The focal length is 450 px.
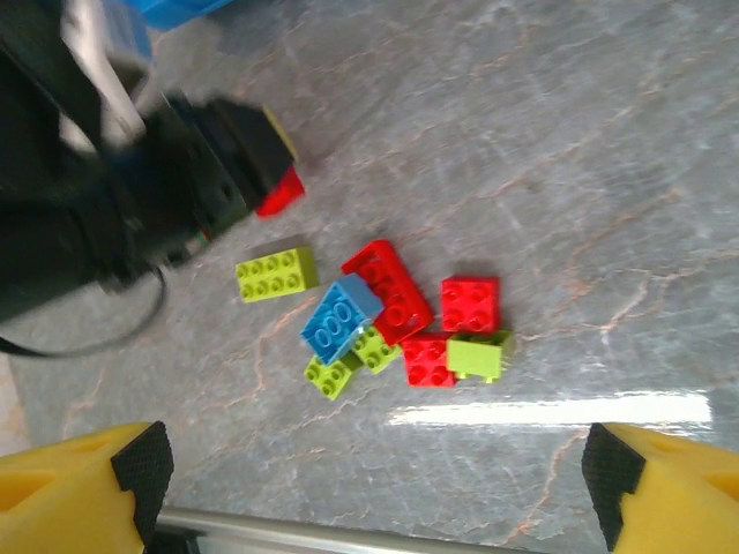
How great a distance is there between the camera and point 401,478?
1.098ft

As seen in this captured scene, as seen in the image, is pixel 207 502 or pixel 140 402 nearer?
pixel 207 502

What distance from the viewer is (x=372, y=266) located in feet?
0.967

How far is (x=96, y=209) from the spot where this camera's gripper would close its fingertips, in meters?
0.144

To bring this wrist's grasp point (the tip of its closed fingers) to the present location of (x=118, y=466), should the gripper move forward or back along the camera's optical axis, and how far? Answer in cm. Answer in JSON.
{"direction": "back", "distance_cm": 1.7}

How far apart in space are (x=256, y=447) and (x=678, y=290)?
0.351m

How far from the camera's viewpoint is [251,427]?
1.337 feet

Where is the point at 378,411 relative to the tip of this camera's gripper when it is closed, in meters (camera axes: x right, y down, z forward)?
(0.002, 0.068, 0.243)

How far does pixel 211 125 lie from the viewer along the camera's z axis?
0.208m

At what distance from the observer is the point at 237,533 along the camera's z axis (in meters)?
0.440

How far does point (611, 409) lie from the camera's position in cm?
25.6

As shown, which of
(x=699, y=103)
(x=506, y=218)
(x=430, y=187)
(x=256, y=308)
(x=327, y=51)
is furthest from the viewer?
(x=256, y=308)

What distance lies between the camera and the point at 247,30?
342mm

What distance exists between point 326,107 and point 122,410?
1.375 feet

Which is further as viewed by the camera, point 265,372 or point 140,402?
point 140,402

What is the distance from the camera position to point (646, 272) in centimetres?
23.7

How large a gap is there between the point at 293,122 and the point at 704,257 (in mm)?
271

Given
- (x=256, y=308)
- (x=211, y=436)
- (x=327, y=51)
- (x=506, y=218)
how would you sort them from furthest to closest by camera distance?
1. (x=211, y=436)
2. (x=256, y=308)
3. (x=327, y=51)
4. (x=506, y=218)

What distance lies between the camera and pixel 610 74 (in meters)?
0.232

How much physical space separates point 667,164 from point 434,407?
0.663ft

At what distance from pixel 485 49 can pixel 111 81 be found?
0.648ft

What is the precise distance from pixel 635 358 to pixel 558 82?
0.157 metres

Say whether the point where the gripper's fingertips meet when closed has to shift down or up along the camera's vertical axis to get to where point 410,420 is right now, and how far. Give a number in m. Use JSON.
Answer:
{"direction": "down", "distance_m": 0.071}

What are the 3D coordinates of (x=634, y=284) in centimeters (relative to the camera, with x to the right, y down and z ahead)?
(14.0, 0.6, 24.1)

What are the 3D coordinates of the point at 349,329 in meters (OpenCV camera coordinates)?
(-0.017, 0.038, 0.301)

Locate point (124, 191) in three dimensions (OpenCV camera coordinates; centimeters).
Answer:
(-10.1, -3.3, 18.1)
